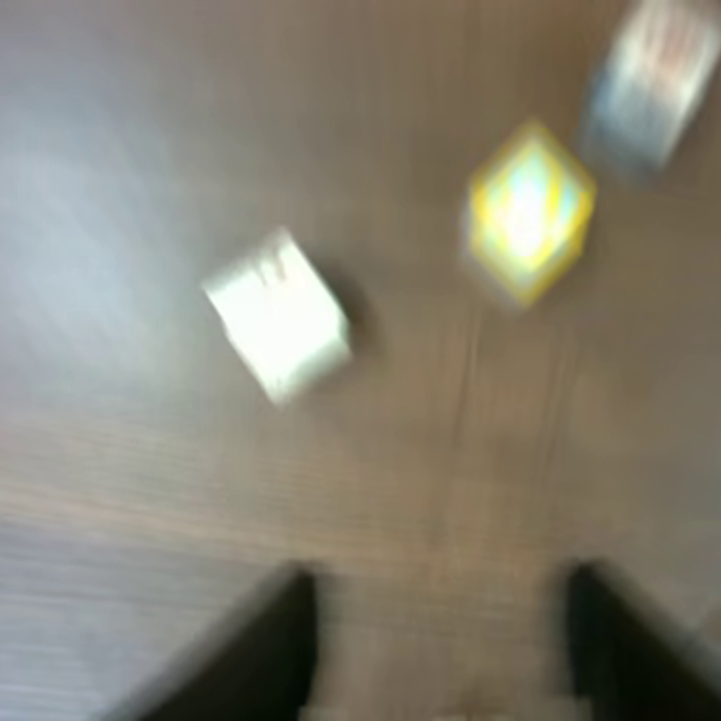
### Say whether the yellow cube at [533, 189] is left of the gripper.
no

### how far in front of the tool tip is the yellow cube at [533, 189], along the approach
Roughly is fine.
5 in more.

